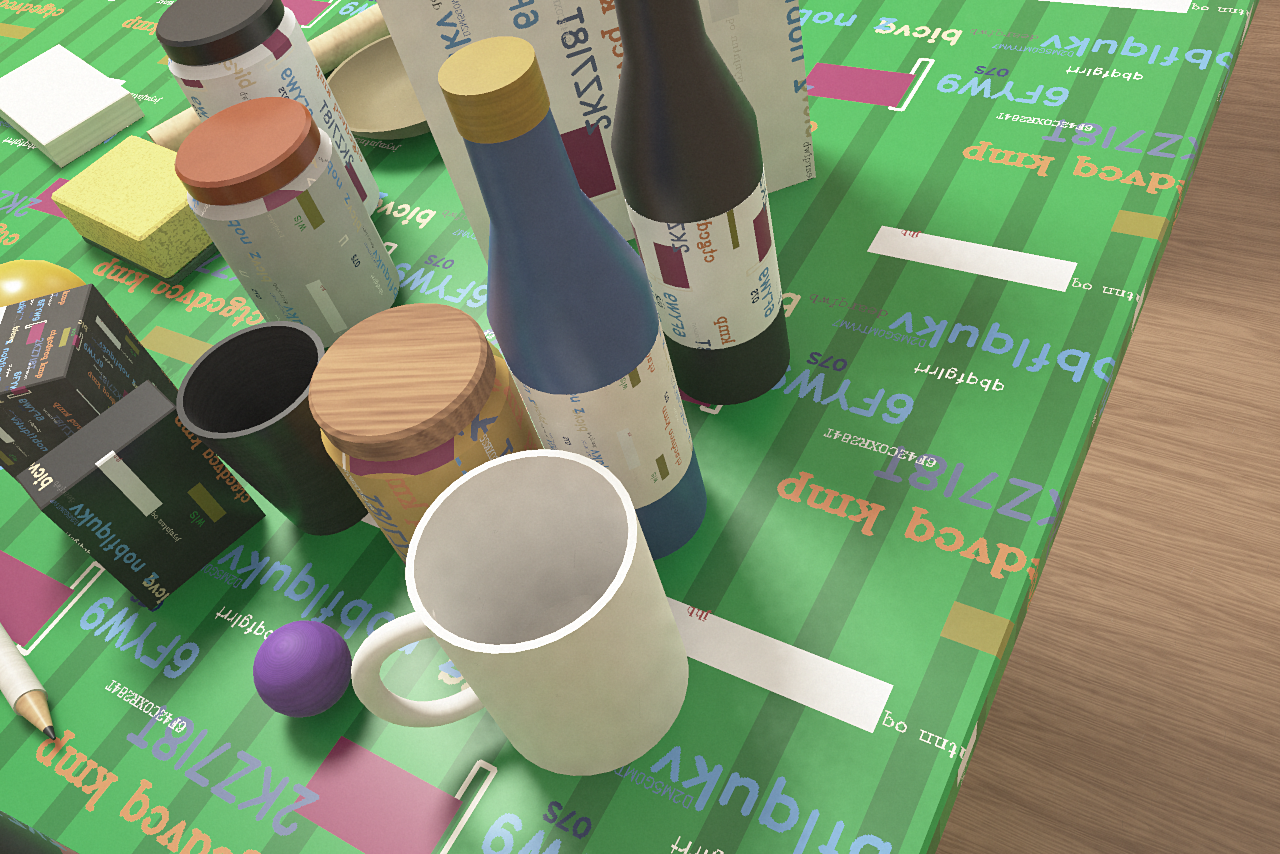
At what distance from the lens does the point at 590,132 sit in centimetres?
55.7

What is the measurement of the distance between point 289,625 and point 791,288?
297 millimetres

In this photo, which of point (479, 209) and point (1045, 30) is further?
point (1045, 30)

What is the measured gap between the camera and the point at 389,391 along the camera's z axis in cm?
40.6

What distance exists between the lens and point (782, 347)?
0.515 m

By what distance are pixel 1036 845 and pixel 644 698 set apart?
3.417ft

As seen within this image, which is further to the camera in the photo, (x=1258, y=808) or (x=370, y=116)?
(x=1258, y=808)

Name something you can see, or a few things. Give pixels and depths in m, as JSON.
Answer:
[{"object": "cup", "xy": [280, 445], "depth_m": 0.460}]

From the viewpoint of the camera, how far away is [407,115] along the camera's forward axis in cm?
74.0

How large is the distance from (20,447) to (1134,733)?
49.07 inches

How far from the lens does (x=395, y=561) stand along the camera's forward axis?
19.81 inches

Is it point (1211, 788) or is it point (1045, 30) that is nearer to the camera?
point (1045, 30)

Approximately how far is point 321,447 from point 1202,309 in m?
1.599

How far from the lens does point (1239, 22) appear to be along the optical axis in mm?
626

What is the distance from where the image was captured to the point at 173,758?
1.511 feet

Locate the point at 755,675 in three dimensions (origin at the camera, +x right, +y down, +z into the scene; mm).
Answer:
(46, 99, 430)

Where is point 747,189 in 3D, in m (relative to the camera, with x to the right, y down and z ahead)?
(0.043, -0.096, 0.435)

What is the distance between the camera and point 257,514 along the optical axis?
1.748 ft
